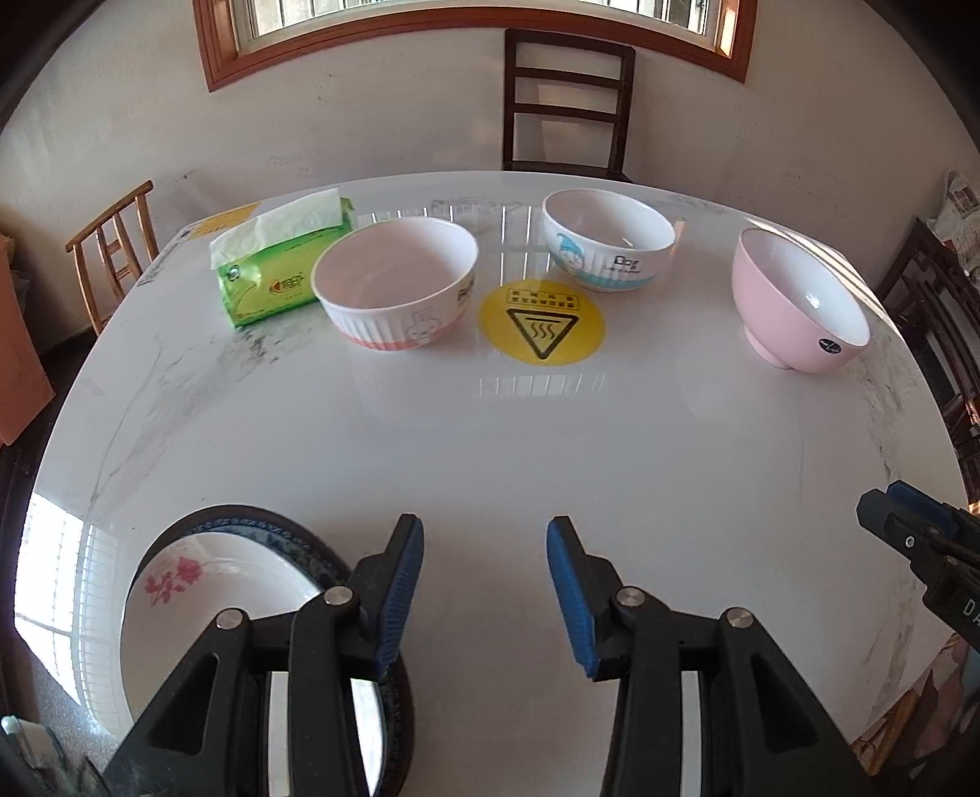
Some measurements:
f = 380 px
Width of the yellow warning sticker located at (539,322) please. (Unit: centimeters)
9.7 centimeters
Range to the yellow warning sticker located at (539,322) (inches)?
11.0 inches
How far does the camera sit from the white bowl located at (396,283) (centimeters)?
27.6 centimeters
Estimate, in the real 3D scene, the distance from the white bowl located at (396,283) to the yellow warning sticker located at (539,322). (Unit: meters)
0.116 meters
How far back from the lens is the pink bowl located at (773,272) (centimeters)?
26.1 centimeters
